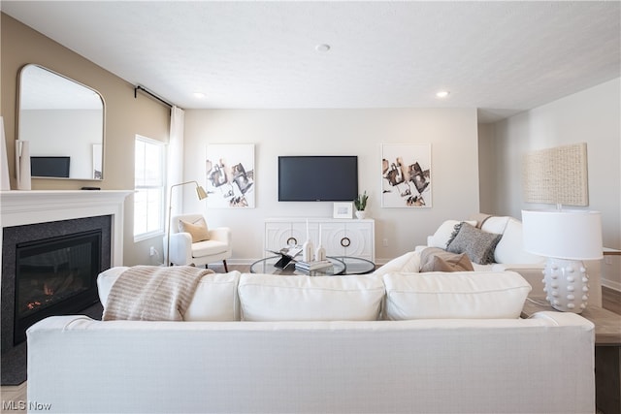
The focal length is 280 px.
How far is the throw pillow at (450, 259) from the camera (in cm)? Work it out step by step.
Opposite edges: (420, 262), (472, 263)
True span: about 30.1 cm
Apparent span = sqrt((472 - 420)^2 + (263 - 262)^2) = 52 px
Depth = focal length * true span / apparent span = 280 * 30.1 / 52 = 162.1 cm
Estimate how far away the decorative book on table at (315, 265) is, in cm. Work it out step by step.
Opposite edges: (294, 266), (331, 265)
True span: about 32.8 cm
Apparent span = sqrt((331 - 294)^2 + (266 - 265)^2) = 37 px
Depth = focal length * true span / apparent span = 280 * 32.8 / 37 = 248.2 cm
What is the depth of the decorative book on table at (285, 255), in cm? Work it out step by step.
Opposite edges: (273, 253), (302, 246)
True span: about 30.3 cm
Apparent span = sqrt((302 - 273)^2 + (253 - 246)^2) = 30 px
Depth = focal length * true span / apparent span = 280 * 30.3 / 30 = 282.8 cm
